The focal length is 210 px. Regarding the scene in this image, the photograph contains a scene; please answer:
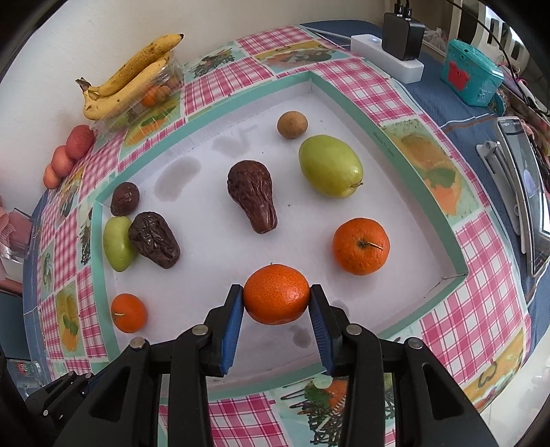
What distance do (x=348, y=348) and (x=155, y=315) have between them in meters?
0.159

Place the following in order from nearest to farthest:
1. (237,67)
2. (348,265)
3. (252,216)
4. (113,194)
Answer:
(348,265) → (252,216) → (113,194) → (237,67)

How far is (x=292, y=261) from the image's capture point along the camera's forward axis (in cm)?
14.4

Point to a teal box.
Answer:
(473, 75)

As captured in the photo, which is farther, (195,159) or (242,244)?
(195,159)

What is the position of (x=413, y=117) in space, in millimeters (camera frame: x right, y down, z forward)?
(147, -126, 160)

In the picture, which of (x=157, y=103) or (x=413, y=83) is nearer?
(x=413, y=83)

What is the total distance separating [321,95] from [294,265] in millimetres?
167

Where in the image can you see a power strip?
[384, 58]

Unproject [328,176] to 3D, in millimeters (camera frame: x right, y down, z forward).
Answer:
(34, -37, 126)

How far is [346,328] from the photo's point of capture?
7.6cm

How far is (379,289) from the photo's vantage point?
4.98 inches

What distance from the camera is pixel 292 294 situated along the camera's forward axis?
0.104 m

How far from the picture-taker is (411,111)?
0.533 feet

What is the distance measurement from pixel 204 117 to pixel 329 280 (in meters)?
0.183

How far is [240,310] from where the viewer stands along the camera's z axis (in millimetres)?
106

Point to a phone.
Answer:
(526, 192)

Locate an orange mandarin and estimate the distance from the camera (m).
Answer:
[276, 298], 0.103 m

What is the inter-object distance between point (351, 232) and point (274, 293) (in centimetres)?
5.5

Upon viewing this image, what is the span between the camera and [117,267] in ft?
0.494

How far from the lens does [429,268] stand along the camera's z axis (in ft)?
0.398
